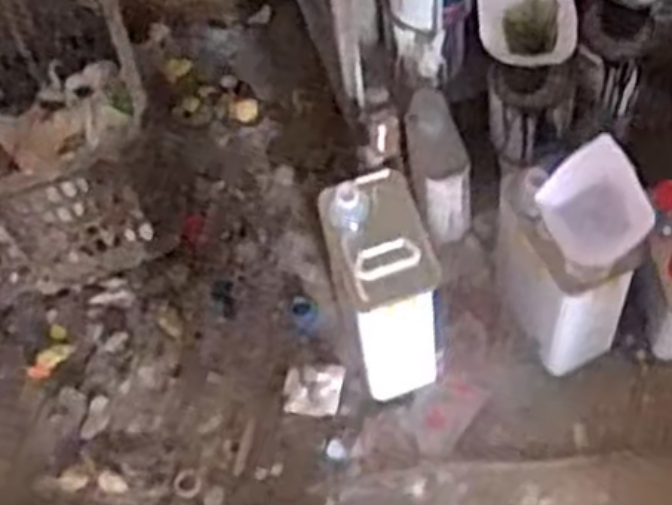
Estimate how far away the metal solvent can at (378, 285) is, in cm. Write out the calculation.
Edges: (356, 176), (425, 389)
Actual span: about 27.5 cm
Span in the image = sqrt((425 - 356)^2 + (389 - 176)^2) = 224 px
Focal length: about 1080 px
Distance = focal length * actual span / span in the image = 1080 * 27.5 / 224 = 132.6 cm
